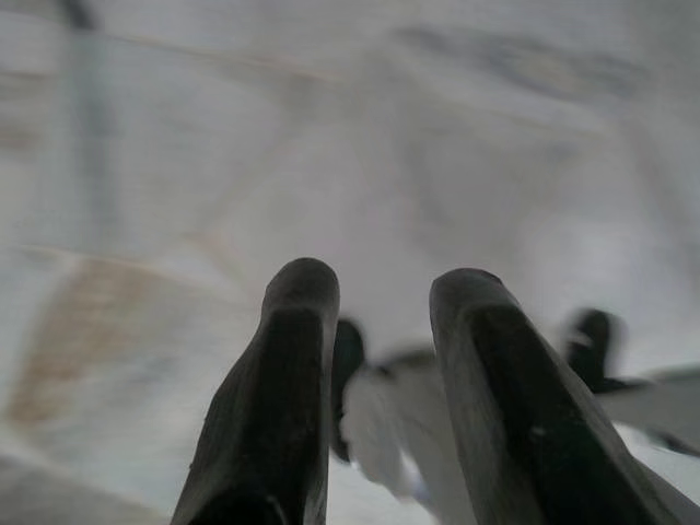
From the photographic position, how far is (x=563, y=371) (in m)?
0.065

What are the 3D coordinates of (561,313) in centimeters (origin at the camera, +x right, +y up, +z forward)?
(29.9, -7.0, 64.3)

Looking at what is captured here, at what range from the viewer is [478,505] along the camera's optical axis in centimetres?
7.4

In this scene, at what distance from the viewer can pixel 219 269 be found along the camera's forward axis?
24.38 inches

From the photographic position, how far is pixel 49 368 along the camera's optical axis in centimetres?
61.3

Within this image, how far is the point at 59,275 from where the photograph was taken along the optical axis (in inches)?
24.16

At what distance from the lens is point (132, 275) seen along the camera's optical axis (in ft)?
2.017

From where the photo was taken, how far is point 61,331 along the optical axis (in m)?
0.612

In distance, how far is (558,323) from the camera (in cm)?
64.1

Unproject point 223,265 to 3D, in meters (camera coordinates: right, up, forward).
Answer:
(-0.181, -0.001, 0.620)

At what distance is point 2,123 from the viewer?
0.701m

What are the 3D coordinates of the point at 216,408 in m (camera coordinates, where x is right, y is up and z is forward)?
(-0.023, -0.024, 0.075)
